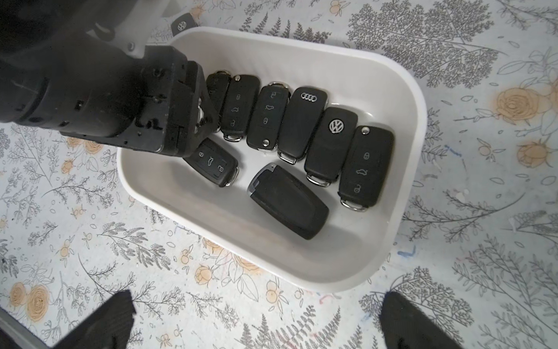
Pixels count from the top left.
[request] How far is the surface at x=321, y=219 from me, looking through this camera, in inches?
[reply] Around 8.9 inches.
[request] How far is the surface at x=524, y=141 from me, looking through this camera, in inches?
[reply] Around 8.6 inches.
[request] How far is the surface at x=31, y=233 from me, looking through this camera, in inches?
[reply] Around 12.9 inches.
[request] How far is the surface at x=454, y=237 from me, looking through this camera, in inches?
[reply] Around 8.6 inches.
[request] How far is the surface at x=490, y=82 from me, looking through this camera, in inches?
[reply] Around 9.1 inches.
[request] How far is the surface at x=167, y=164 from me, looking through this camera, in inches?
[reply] Around 11.0 inches.
